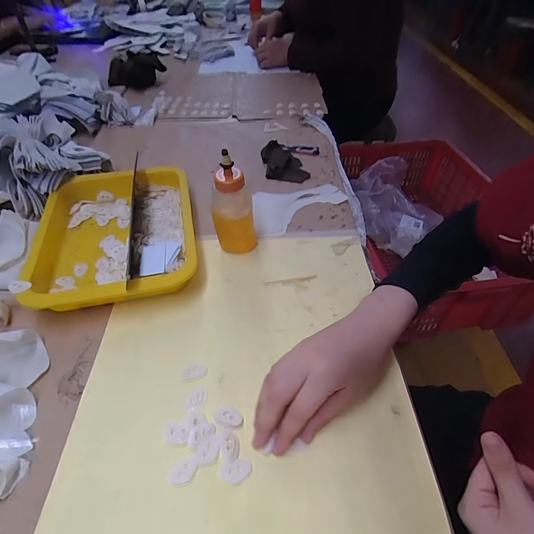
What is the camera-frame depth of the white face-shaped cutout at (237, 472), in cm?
28.9
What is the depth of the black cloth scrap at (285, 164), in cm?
62.5
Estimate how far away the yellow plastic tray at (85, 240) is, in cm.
47.1
